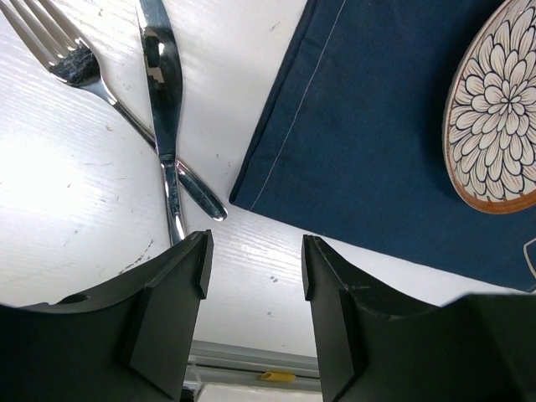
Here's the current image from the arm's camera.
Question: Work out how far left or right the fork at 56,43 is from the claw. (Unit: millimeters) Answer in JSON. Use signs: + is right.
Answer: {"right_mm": -118}

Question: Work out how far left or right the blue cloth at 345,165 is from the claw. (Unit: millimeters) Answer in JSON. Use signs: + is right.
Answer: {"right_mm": 72}

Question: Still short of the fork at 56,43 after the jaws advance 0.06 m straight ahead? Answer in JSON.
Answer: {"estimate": true}

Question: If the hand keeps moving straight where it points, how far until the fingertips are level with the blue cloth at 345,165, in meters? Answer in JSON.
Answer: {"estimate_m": 0.124}

